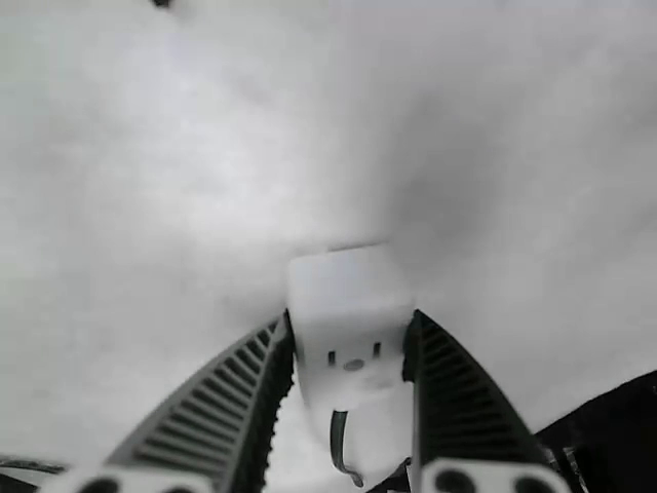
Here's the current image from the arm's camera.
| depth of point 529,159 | 11.4 cm |
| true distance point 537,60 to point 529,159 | 2.5 cm |
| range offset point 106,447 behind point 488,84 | 9.9 cm |
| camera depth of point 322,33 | 8.9 cm |
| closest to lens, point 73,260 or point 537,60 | point 537,60 |
